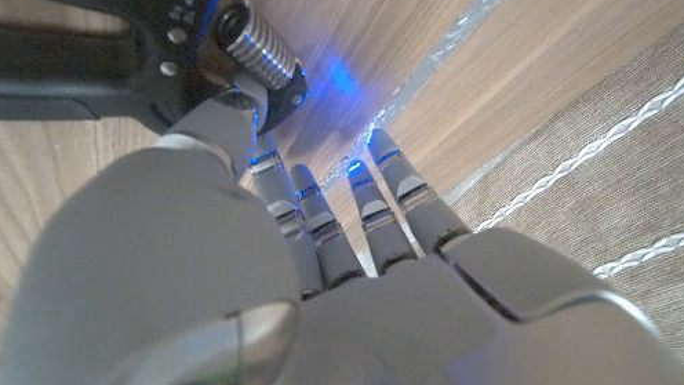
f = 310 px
Depth reading at point (574, 111)? [inches] Answer: 11.3
Which is further off, point (495, 206) or point (28, 29)? Answer: point (495, 206)
Point to a metal spring, then give the depth in inches. Not visible? Then just say "none". Answer: (258, 47), 3.9 inches
